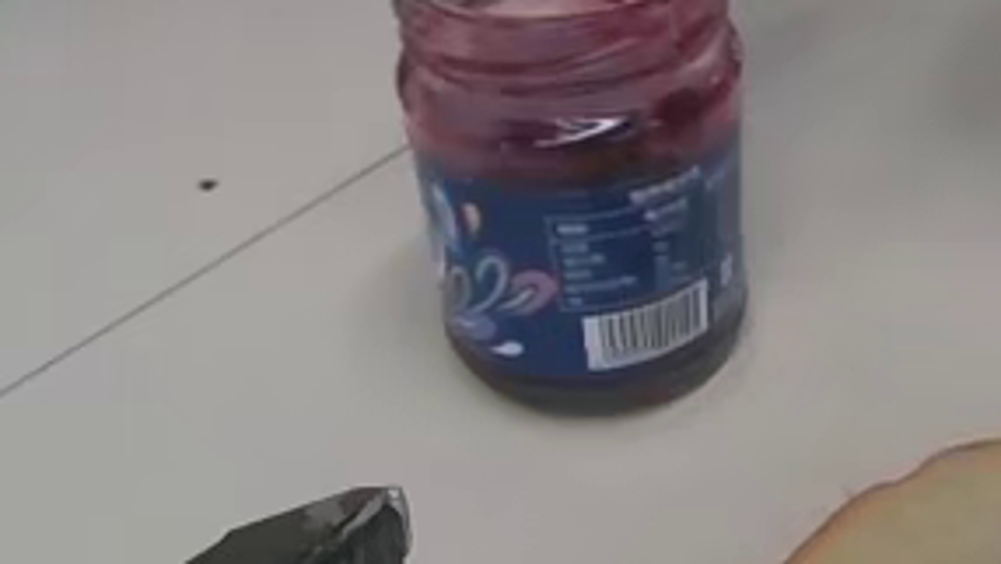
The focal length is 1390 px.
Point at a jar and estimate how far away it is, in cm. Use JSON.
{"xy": [568, 78], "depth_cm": 20.2}
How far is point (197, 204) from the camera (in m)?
0.303
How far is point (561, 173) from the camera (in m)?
0.211
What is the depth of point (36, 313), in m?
0.280
